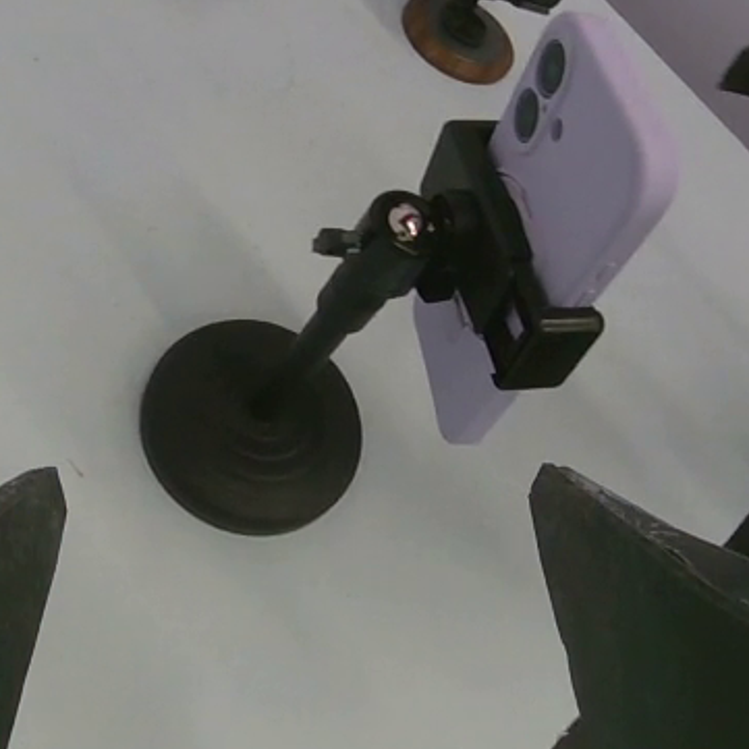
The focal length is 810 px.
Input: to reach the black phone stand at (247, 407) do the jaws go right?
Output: nope
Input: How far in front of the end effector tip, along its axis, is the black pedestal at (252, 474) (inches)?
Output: approximately 5.0 inches
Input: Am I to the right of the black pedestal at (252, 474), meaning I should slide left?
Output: yep
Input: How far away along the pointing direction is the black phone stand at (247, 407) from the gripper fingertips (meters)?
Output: approximately 0.157 meters
